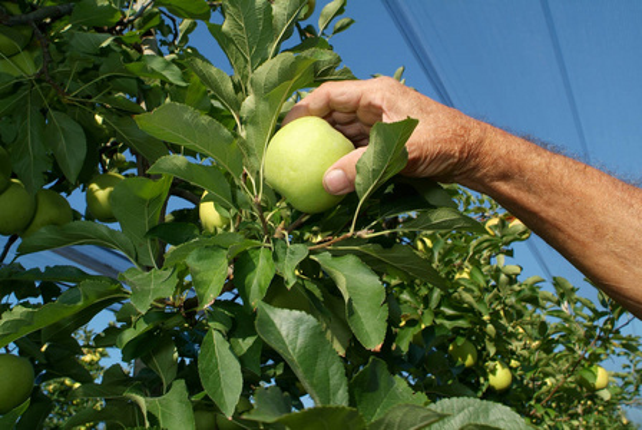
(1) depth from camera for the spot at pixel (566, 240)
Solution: 76.0 centimeters.
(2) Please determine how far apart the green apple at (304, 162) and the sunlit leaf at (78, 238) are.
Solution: 21.5 centimeters.
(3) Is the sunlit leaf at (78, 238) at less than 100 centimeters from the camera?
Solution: Yep.
